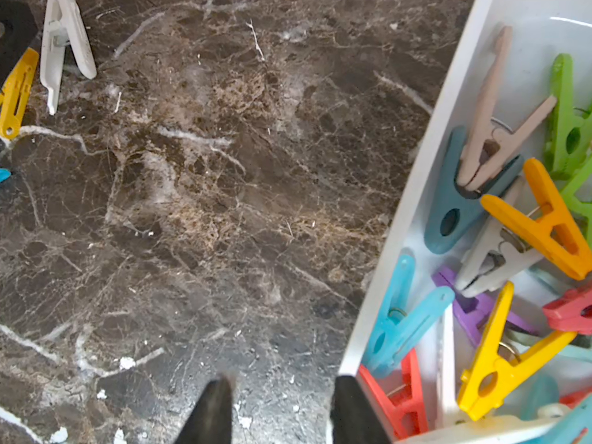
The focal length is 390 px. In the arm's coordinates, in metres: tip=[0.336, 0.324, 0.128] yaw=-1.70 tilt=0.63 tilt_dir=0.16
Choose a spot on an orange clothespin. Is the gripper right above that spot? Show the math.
Orange clothespin: pixel (568, 251)
Where the gripper would land: (326, 313)
Offset right in the image ≈ 0.106 m
Offset up in the image ≈ 0.033 m
Image right, in the arm's axes = (cos(yaw), sin(yaw)) = (cos(-1.70), sin(-1.70)) = (-0.129, -0.992)
Image up, in the arm's axes = (-sin(yaw), cos(yaw)) = (0.992, -0.129)
Move = offset right · image right + offset up · image up = 0.106 · (-0.129, -0.992) + 0.033 · (0.992, -0.129) = (0.019, -0.109) m
New position = tip + move = (0.336, 0.324) + (0.019, -0.109) = (0.355, 0.215) m
Distance to move = √(0.019² + (-0.109)²) = 0.111 m
Lined up (within 0.02 m)? 0.111 ≥ 0.02, so no
